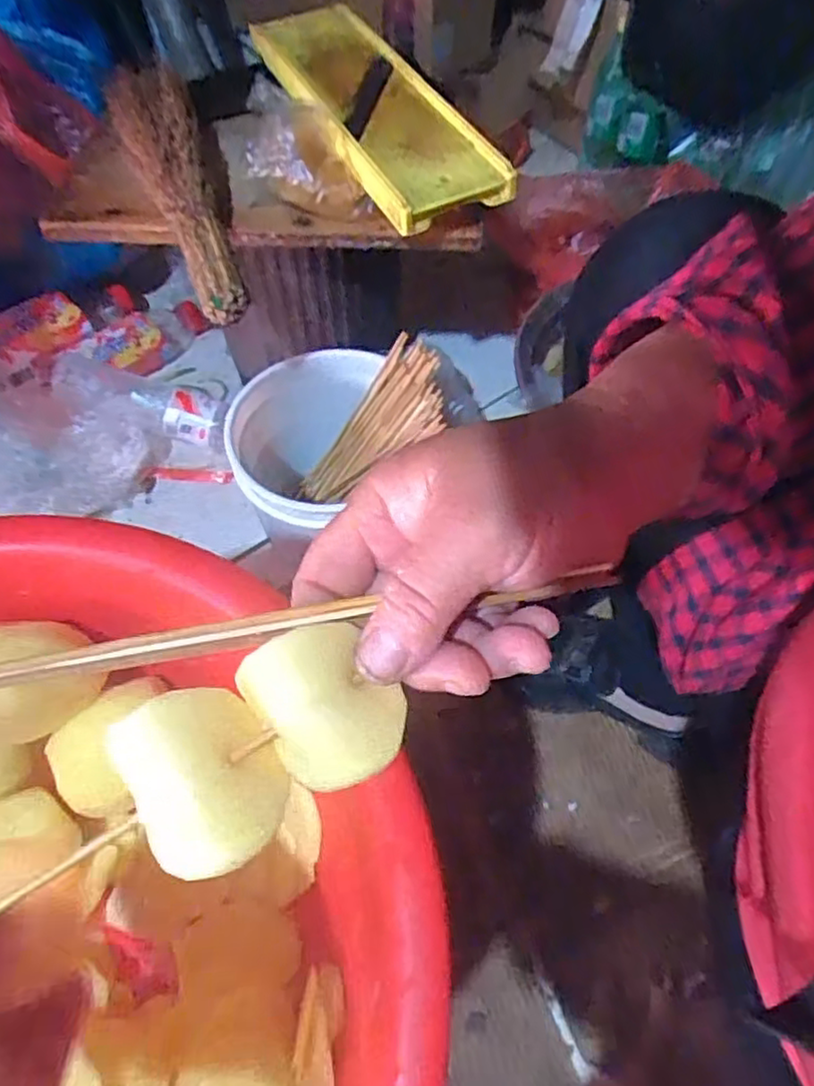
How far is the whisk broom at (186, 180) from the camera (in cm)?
53.7
